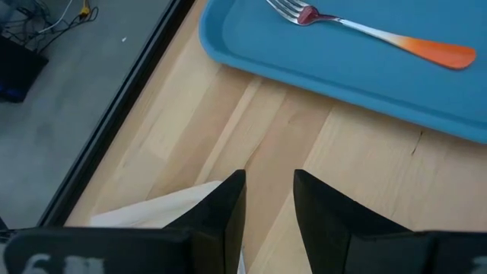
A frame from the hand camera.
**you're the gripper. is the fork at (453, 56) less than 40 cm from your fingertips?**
Yes

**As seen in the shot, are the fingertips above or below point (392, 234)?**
The fingertips appear above point (392, 234) in the shot.

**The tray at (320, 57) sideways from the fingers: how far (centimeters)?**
About 6.6 cm right, I think.

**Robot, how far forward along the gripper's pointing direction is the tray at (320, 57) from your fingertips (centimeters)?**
The tray at (320, 57): 16.9 cm.

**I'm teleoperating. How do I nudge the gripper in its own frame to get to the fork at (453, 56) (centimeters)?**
Shift 16.2 cm right, 5.1 cm up and 11.8 cm forward.

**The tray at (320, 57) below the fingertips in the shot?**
No.

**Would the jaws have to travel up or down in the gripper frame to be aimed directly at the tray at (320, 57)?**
In the gripper's own frame, pointing straight at the tray at (320, 57) requires the gripper to move up.

